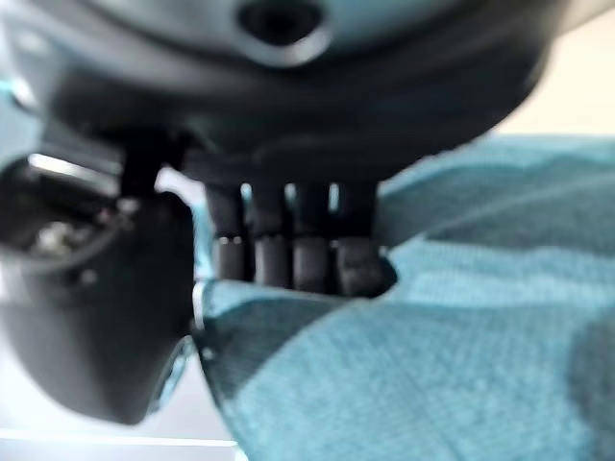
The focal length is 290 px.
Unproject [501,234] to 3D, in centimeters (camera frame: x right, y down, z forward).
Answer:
(5.8, -0.2, 8.6)

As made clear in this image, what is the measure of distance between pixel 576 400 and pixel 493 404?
0.047 feet

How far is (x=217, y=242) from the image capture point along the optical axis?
95 millimetres

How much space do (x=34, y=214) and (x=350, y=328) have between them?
69 millimetres

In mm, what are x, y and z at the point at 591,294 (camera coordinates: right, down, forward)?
(66, 12, 67)

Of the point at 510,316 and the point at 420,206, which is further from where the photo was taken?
the point at 420,206

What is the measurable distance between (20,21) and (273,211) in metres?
0.065

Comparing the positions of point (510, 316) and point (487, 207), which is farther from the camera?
point (487, 207)

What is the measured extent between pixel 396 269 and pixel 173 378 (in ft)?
0.228

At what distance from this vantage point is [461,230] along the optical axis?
0.092 metres

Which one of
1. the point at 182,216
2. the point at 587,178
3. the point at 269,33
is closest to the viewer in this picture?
the point at 269,33

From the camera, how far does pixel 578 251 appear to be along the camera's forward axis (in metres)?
0.075

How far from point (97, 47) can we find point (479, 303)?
89mm

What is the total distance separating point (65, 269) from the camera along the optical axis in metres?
0.049

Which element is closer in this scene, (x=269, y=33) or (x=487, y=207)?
(x=269, y=33)

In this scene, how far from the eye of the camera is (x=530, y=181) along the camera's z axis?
9.8 cm

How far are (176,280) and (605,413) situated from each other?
0.088 meters

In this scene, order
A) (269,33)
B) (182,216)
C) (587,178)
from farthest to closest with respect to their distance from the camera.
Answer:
(587,178)
(182,216)
(269,33)

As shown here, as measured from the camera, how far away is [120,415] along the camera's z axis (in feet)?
0.229

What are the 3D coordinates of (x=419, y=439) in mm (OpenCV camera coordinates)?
(22, 38, 56)

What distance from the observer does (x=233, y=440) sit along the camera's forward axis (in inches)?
2.73

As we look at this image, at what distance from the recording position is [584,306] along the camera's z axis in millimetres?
64

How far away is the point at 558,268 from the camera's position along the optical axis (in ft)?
0.241
